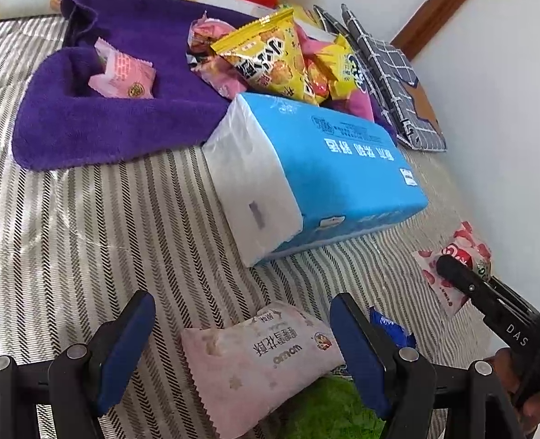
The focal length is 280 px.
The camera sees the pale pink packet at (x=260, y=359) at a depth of 10.7 cm.
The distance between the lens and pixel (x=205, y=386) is 10.2 cm.
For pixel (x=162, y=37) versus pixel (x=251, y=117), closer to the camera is pixel (x=251, y=117).
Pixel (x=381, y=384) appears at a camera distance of 6.6 cm.
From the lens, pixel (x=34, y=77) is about 10.2 cm away.
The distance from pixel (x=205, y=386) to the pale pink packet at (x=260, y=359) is 2.6 cm.
